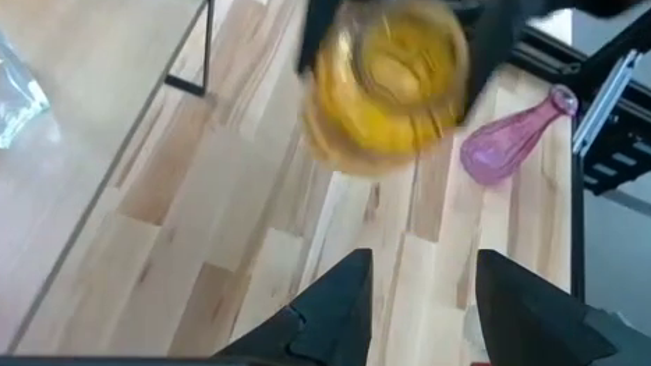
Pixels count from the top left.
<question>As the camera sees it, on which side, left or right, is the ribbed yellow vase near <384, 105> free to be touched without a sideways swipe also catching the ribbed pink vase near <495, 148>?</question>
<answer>left</answer>
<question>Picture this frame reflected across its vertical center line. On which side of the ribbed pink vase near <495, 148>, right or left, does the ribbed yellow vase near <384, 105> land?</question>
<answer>right</answer>
